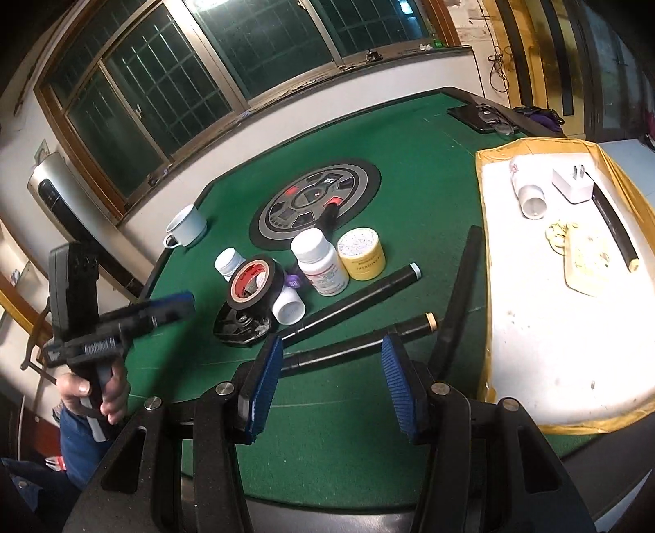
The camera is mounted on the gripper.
the white lid at x=310, y=247 breadth: 2.9 cm
the white enamel mug at x=187, y=226 camera range: 45.1 cm
the white lid at x=310, y=247 camera range: 20.4 cm
